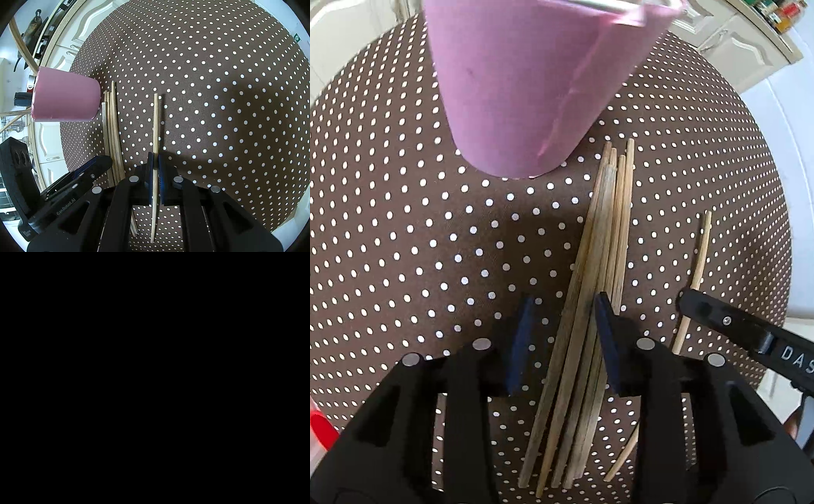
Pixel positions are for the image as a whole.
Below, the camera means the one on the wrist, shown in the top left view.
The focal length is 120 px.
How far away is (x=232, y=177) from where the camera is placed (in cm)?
9.0

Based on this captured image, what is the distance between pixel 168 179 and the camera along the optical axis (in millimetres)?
82

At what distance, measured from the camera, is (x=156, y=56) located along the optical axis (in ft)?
0.41

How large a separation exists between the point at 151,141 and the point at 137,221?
5.54 inches

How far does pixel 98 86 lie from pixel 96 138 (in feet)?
0.28

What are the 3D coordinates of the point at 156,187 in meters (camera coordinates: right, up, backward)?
(0.002, -0.071, -0.126)

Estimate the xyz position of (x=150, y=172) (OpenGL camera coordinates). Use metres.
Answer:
(-0.003, -0.037, -0.090)

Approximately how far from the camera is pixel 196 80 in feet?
0.34

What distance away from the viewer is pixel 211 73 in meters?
0.10

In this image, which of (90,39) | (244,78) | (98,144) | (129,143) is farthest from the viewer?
(90,39)

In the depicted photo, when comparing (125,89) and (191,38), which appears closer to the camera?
(191,38)

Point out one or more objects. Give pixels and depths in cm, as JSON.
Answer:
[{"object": "single chopstick", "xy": [155, 124], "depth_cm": 12.2}]

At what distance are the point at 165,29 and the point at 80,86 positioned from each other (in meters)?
0.14

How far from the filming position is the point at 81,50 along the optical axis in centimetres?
22.5

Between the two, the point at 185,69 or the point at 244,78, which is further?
the point at 185,69

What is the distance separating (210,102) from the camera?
10.0 centimetres

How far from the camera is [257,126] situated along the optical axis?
7.9 centimetres

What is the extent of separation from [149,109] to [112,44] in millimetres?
144
